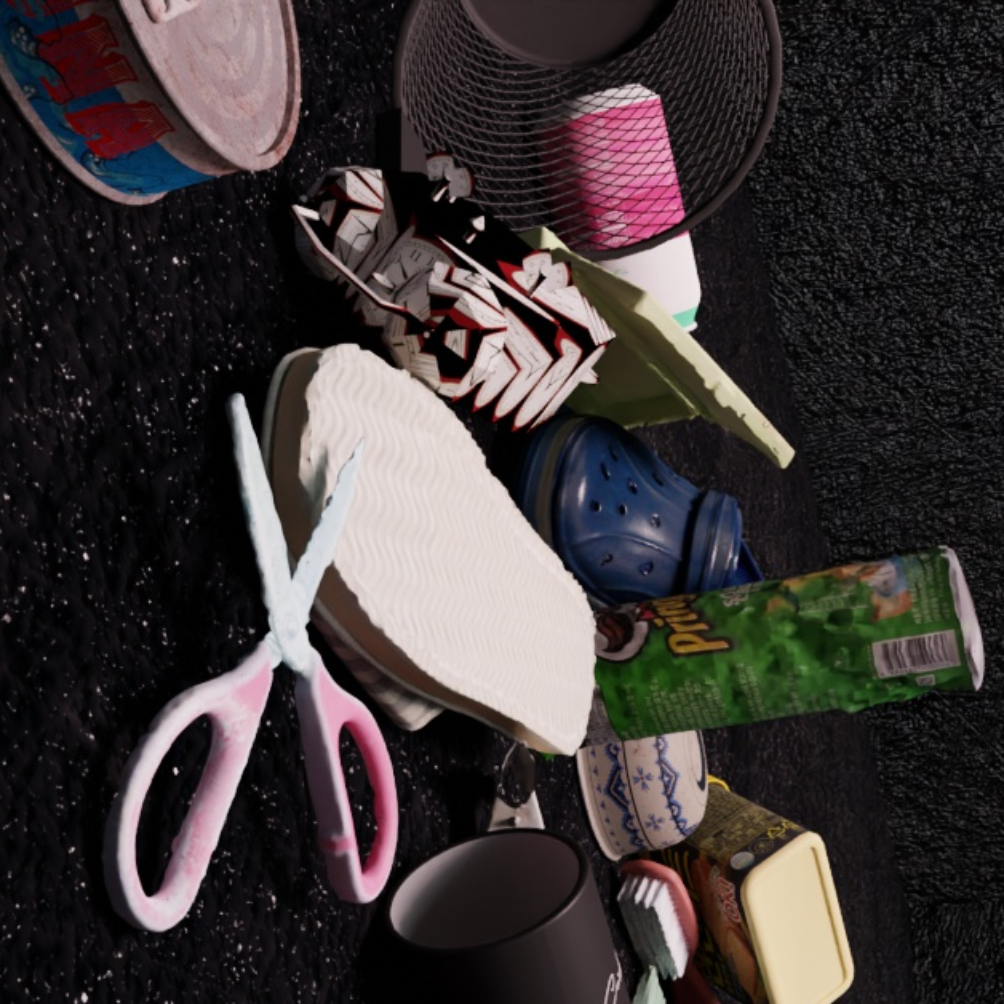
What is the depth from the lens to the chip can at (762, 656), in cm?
72.7
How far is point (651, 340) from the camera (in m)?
0.741
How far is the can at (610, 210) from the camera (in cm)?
100.3
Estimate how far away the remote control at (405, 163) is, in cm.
67.1
